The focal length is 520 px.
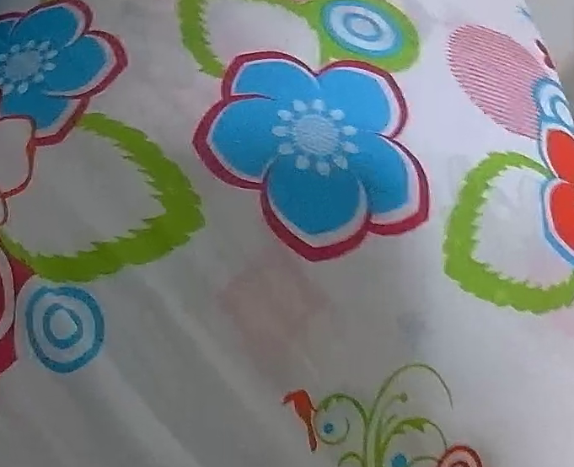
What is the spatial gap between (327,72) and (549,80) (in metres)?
0.117

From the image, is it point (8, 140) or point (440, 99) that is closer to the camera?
point (8, 140)

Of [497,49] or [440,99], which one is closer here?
[440,99]

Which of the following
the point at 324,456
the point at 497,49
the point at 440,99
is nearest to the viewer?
the point at 324,456

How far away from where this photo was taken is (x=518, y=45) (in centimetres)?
23.0

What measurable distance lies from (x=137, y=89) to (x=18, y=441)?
0.128 metres

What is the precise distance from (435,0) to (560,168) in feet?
0.316

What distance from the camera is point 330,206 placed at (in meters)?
0.172

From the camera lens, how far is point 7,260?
147mm

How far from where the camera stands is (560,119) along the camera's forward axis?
21.4cm

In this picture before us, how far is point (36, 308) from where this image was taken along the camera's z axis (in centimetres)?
14.2

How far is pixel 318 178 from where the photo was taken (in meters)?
0.175

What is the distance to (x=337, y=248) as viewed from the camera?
0.166m

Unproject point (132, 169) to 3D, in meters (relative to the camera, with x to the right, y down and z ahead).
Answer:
(-0.050, -0.022, 0.166)

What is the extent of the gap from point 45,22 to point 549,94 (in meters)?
0.223

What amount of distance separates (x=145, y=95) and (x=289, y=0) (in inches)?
3.18

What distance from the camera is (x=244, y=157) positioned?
6.85 inches

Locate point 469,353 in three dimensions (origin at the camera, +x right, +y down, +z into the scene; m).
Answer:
(0.060, 0.035, 0.160)

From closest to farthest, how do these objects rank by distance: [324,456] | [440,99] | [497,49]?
[324,456] < [440,99] < [497,49]

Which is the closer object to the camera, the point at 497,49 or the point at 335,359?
the point at 335,359

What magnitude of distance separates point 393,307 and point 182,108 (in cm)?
9.8

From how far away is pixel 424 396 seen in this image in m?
0.151

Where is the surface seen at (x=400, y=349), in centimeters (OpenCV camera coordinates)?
(3.6, 3.4, 15.6)
